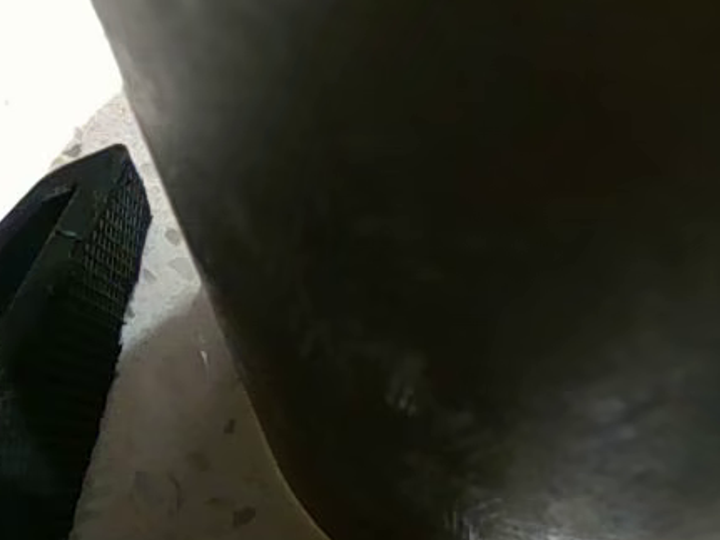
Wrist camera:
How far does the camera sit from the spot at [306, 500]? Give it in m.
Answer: 0.110 m
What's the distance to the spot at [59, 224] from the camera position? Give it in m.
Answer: 0.118 m
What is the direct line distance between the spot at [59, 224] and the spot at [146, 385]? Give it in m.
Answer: 0.020 m
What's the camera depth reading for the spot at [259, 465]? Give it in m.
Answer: 0.118 m
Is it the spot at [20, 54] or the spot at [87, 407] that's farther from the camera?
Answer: The spot at [20, 54]
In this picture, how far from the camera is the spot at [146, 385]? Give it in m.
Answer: 0.122 m
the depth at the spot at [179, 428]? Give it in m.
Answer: 0.119 m
